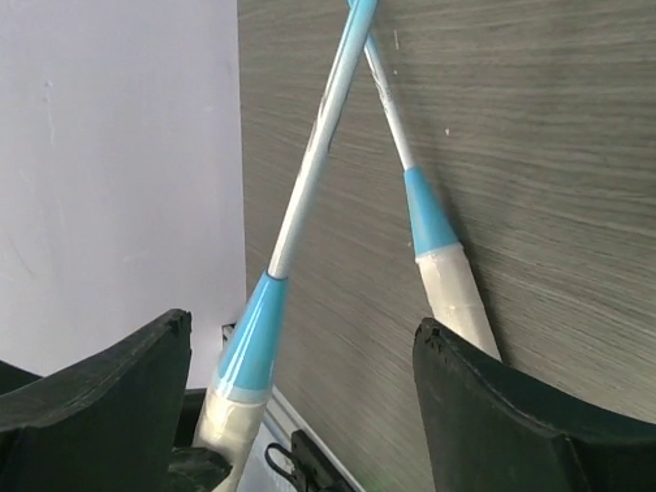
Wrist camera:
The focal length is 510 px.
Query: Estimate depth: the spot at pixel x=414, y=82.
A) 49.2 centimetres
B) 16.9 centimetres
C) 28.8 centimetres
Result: C) 28.8 centimetres
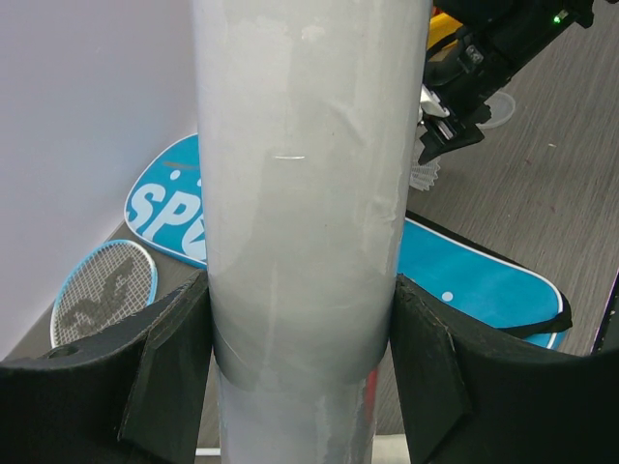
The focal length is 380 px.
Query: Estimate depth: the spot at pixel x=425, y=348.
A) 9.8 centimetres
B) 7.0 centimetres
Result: A) 9.8 centimetres
